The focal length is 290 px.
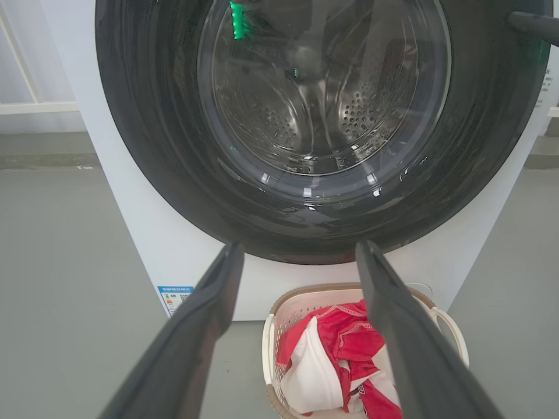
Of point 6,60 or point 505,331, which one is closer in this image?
point 505,331

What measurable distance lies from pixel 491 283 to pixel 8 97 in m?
1.76

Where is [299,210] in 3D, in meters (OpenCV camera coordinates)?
(0.031, 0.002, 0.441)

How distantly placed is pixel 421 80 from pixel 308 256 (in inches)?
11.43

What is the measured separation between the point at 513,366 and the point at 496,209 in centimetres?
41.9

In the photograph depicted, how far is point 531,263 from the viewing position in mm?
834

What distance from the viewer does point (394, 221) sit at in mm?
424

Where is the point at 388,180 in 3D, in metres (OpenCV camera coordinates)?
(0.165, -0.045, 0.424)

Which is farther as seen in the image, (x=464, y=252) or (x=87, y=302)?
(x=87, y=302)

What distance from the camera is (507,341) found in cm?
60.7

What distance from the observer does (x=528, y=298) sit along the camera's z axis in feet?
2.35

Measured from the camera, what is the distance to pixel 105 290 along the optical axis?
66.5cm

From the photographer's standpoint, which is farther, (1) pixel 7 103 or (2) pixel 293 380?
(1) pixel 7 103

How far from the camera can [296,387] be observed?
1.494ft

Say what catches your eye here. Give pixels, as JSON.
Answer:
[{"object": "basket", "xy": [287, 297]}, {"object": "door", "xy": [159, 145]}]

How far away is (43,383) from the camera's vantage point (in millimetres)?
492

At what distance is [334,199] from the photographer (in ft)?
1.46

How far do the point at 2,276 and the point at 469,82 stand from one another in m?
1.00
